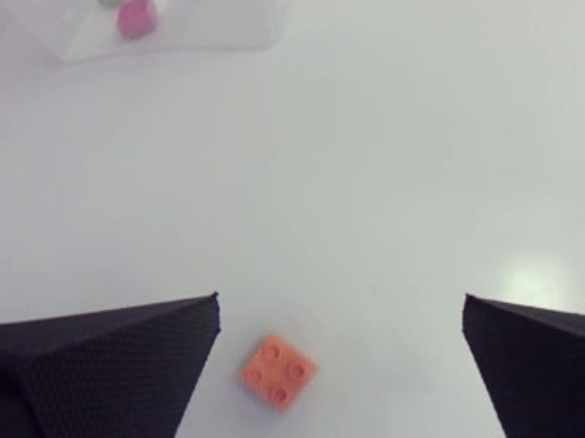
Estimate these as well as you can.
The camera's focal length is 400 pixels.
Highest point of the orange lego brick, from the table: 1 in.
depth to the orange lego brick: 8 in.
